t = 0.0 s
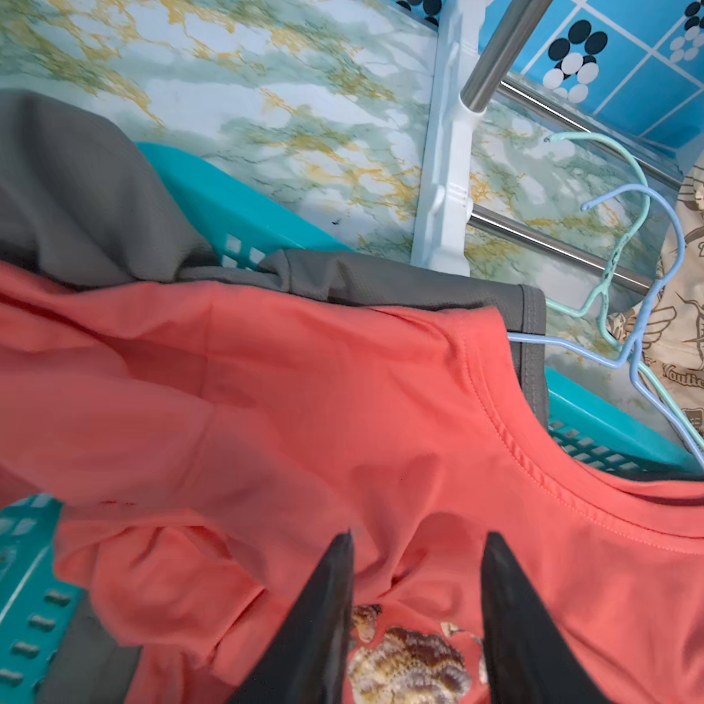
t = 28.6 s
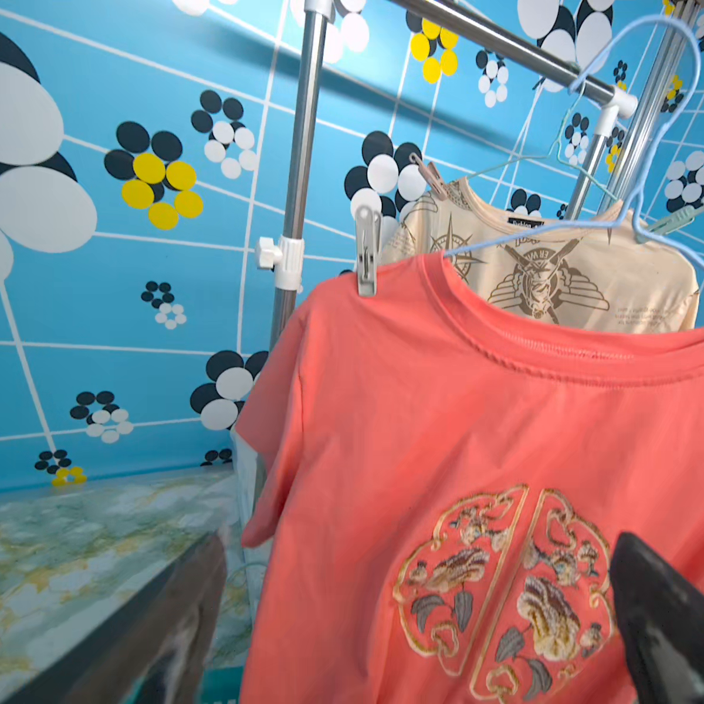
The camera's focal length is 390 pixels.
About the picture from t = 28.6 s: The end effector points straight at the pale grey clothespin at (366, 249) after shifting 2.9 cm to the left and 1.2 cm up.
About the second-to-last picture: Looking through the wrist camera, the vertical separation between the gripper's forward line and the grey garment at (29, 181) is 7.2 cm up.
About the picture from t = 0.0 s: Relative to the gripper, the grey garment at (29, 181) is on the left.
